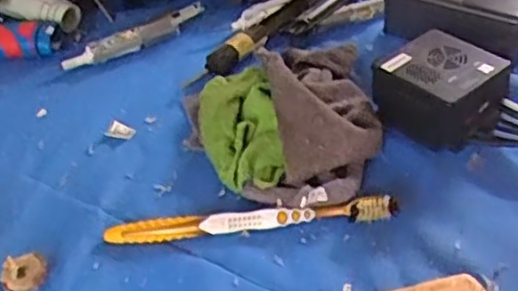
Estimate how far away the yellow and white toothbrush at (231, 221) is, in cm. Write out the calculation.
Edge pixels: (102, 236), (397, 206)
Physical span across the view ≈ 19.1 cm
Apparent span = √((397 − 102)² + (236 − 206)²) = 297 px
Focal length ≈ 670 px
Depth = focal length × physical span / apparent span = 670 × 19.1 / 297 = 43.1 cm
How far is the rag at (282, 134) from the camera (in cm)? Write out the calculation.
Edge pixels: (190, 122), (381, 122)
Physical span across the view ≈ 14.1 cm
Apparent span = 381 − 190 = 191 px
Depth = focal length × physical span / apparent span = 670 × 14.1 / 191 = 49.5 cm
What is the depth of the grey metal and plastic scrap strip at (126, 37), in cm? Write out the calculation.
Edge pixels: (60, 66), (203, 11)
Physical span across the view ≈ 14.0 cm
Apparent span = √((203 − 60)² + (66 − 11)²) = 153 px
Depth = focal length × physical span / apparent span = 670 × 14.0 / 153 = 61.3 cm
